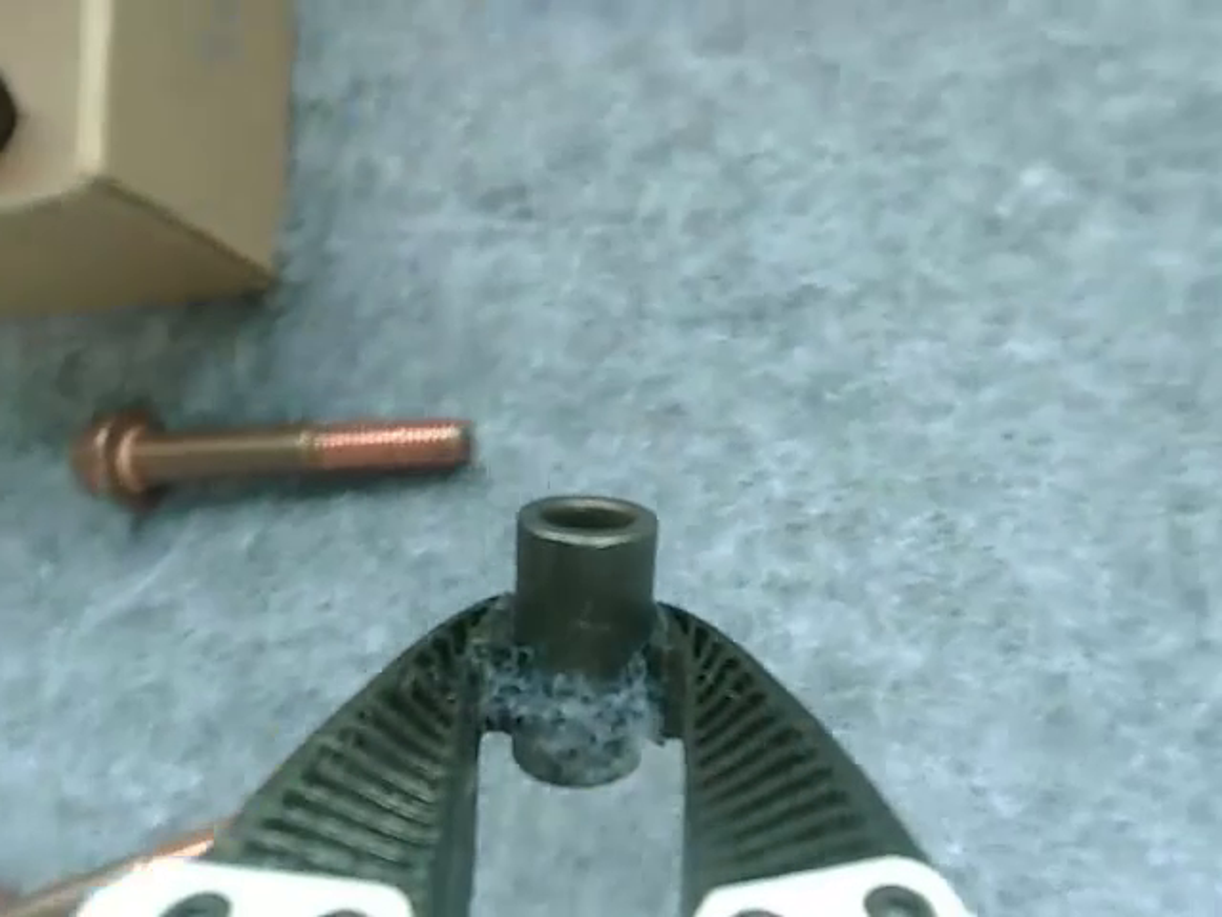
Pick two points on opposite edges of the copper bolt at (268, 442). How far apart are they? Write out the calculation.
Real size ≈ 7.5 cm
Opposite edges: (71, 462), (468, 422)
Apparent size = √((468 - 71)² + (462 - 422)²) = 399 px
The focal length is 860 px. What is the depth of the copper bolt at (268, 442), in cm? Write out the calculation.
Distance from the camera = focal length · real size / apparent size = 860 · 7.5 / 399 = 16.2 cm
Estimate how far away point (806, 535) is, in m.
0.151
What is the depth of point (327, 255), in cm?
17.4
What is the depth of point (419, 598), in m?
0.162
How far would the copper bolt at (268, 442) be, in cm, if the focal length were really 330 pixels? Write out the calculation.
Distance from the camera = focal length · real size / apparent size = 330 · 7.5 / 399 = 6.2 cm
